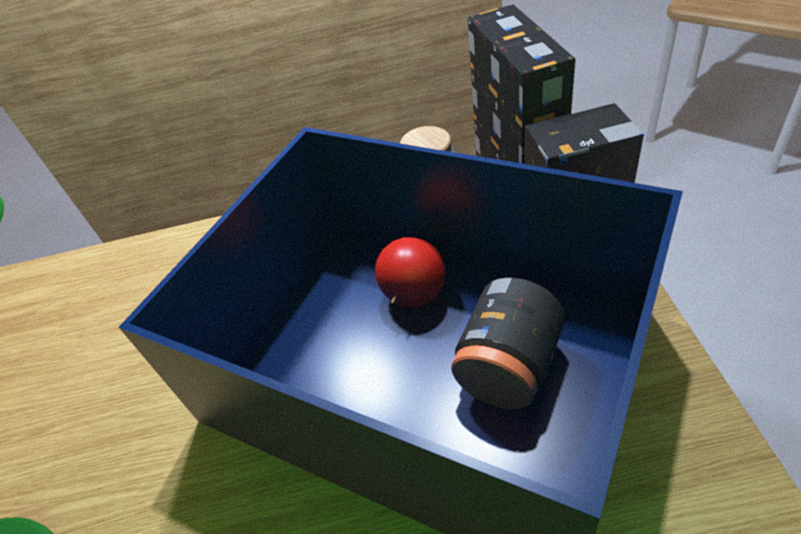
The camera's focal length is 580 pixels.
Find the distance between the spot at (262, 218) and the camera. In millimeters, please. Answer: 619 mm.
depth check: the jar at pixel (508, 343) beyond the box at pixel (515, 80)? Answer: No.
What's the depth of the spot at (763, 67) in this frame in millimeters? Answer: 2190 mm.
Of the spot at (278, 492) and the spot at (169, 211), which is a longer way from the camera? Answer: The spot at (169, 211).
the depth at the spot at (229, 389) in millimeters? Answer: 477 mm.
